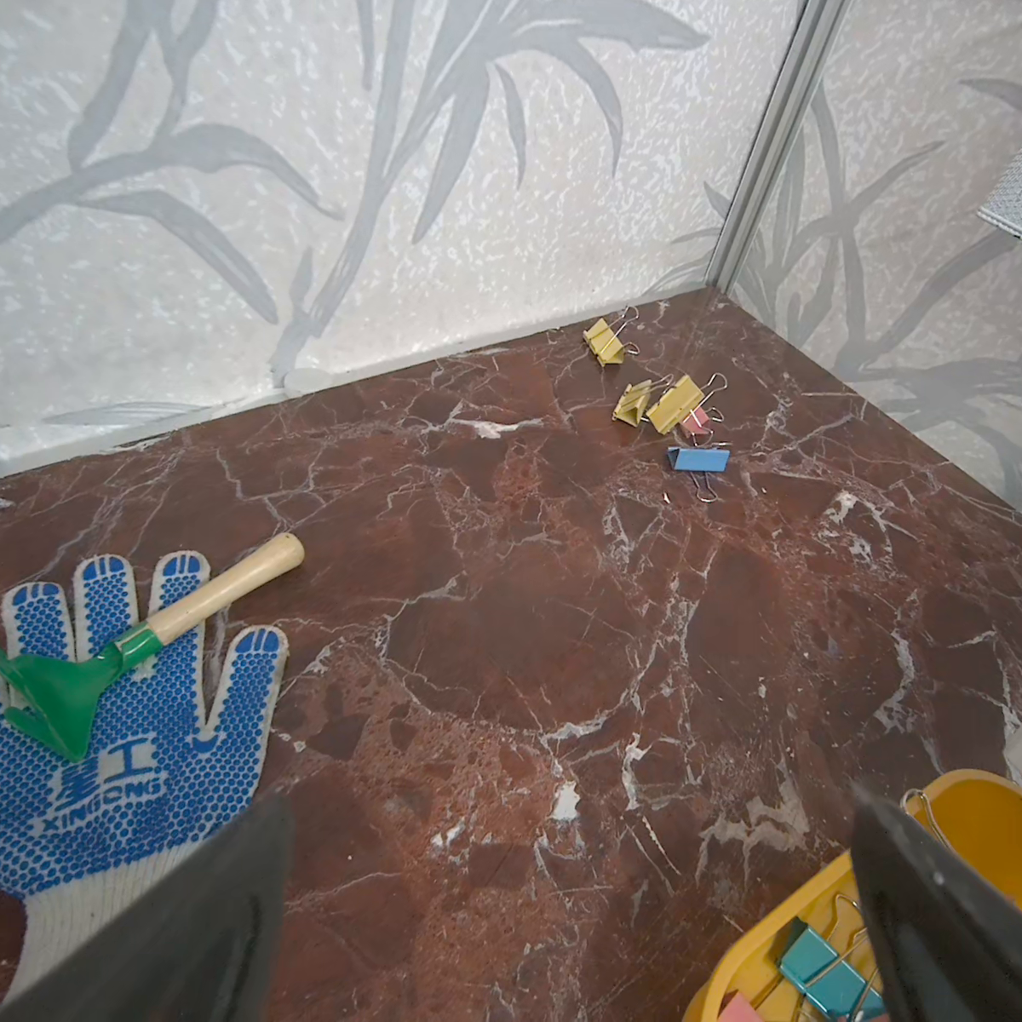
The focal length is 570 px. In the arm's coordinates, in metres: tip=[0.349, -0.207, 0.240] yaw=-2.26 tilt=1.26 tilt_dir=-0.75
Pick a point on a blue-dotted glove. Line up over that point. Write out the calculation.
Blue-dotted glove: at (106, 760)
Spot straight below the gripper: (466, 1012)
Error right in the image ~ -0.186 m
Error up in the image ~ 0.086 m
Image right, in the arm's axes = (cos(yaw), sin(yaw)) = (cos(-2.26), sin(-2.26)) = (-0.636, -0.772)
Image up, in the arm's axes = (-sin(yaw), cos(yaw)) = (0.772, -0.636)
Move = error right * image right + error up * image up = -0.186 * (-0.636, -0.772) + 0.086 * (0.772, -0.636) = (0.185, 0.089) m
New position = tip + move = (0.349, -0.207) + (0.185, 0.089) = (0.534, -0.118) m
Length of the move = sqrt(0.185**2 + 0.089**2) = 0.205 m
Lined up already (within 0.02 m)? 0.205 >= 0.02, so no
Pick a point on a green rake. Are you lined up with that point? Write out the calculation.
Green rake: at (62, 680)
Spot straight below the gripper: (466, 1012)
Error right in the image ~ -0.223 m
Error up in the image ~ 0.120 m
Image right, in the arm's axes = (cos(yaw), sin(yaw)) = (cos(-2.26), sin(-2.26)) = (-0.636, -0.772)
Image up, in the arm's axes = (-sin(yaw), cos(yaw)) = (0.772, -0.636)
Move = error right * image right + error up * image up = -0.223 * (-0.636, -0.772) + 0.120 * (0.772, -0.636) = (0.234, 0.096) m
New position = tip + move = (0.349, -0.207) + (0.234, 0.096) = (0.583, -0.111) m
Length of the move = sqrt(0.234**2 + 0.096**2) = 0.253 m
Lined up (within 0.02 m)? 0.253 >= 0.02, so no
